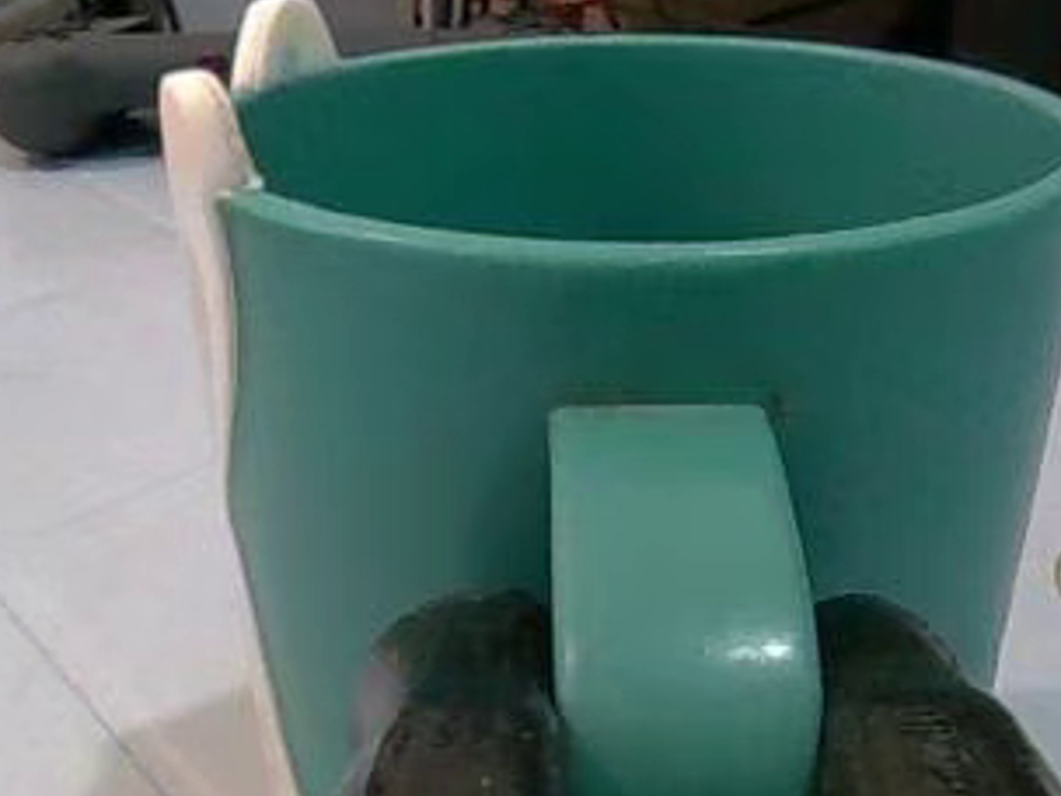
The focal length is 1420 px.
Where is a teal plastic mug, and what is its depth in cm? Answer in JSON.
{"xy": [661, 333], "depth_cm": 9.2}
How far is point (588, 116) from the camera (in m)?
0.17
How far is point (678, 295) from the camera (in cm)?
9.0
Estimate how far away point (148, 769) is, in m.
0.21
